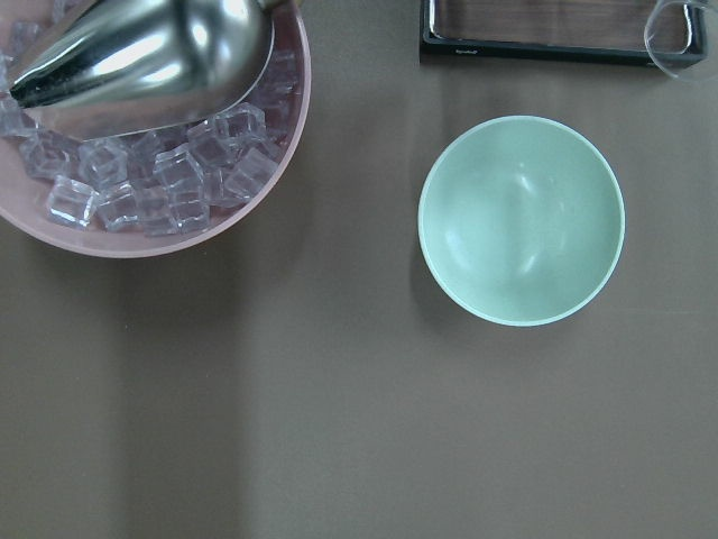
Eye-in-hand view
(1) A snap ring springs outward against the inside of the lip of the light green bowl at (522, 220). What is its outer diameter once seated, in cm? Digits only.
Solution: 12.6
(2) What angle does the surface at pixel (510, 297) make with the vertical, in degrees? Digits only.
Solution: 29
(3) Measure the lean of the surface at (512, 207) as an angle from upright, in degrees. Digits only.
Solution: 86
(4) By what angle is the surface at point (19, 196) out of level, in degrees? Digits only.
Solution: 71
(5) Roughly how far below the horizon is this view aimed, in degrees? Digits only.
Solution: 86
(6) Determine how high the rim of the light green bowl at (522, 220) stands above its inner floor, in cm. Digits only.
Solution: 4.6
